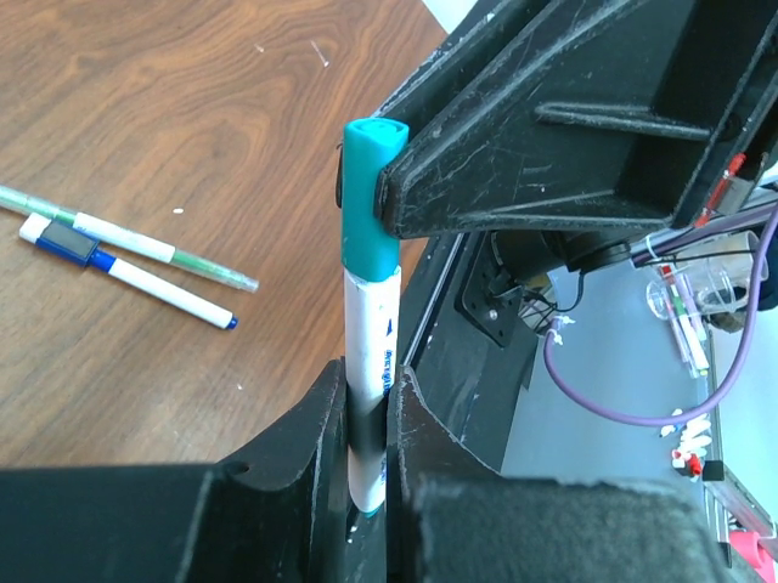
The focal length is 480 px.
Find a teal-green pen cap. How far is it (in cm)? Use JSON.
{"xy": [373, 140], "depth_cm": 8.3}
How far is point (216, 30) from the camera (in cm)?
34.1
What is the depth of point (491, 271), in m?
0.457
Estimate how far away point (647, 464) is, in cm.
56.5
